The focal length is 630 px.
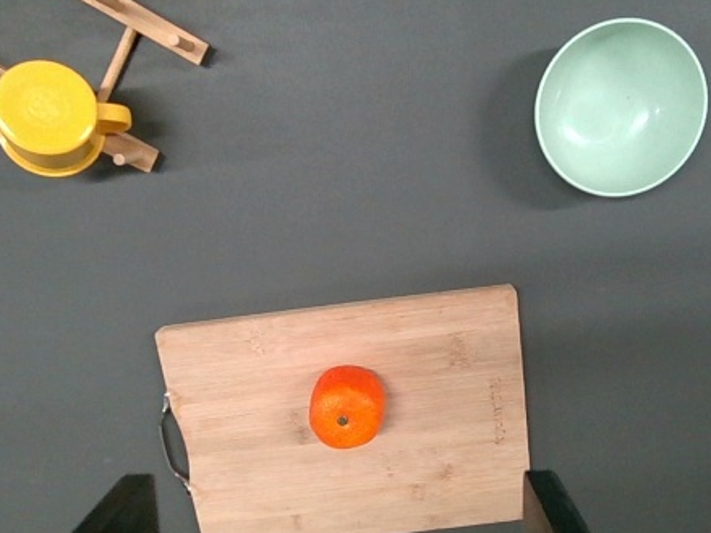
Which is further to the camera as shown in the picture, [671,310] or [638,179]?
[671,310]

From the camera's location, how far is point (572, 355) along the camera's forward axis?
58.0 cm

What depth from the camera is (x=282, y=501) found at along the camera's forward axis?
61.2cm

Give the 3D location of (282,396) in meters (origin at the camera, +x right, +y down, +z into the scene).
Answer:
(-0.067, 0.121, 0.586)

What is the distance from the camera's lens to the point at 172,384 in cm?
58.7

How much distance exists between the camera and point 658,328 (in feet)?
1.874

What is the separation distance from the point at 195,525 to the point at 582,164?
0.507m

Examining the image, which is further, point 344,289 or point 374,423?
point 344,289

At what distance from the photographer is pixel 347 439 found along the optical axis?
0.531 meters

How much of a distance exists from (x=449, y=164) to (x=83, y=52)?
32.2cm

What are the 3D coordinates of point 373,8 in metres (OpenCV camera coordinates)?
(0.015, -0.212, 0.519)

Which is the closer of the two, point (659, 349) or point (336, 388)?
point (336, 388)

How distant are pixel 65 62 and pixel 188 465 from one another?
38.3cm

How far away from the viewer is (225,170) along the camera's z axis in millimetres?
554

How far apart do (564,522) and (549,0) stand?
49.0 centimetres

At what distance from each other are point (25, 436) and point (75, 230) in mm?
215

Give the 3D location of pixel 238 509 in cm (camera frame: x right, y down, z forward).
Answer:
(-11.4, 23.8, 61.5)

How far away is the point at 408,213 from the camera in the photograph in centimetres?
55.6

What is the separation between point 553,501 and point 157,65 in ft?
1.658

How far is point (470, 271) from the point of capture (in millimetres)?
566

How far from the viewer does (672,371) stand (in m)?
0.580
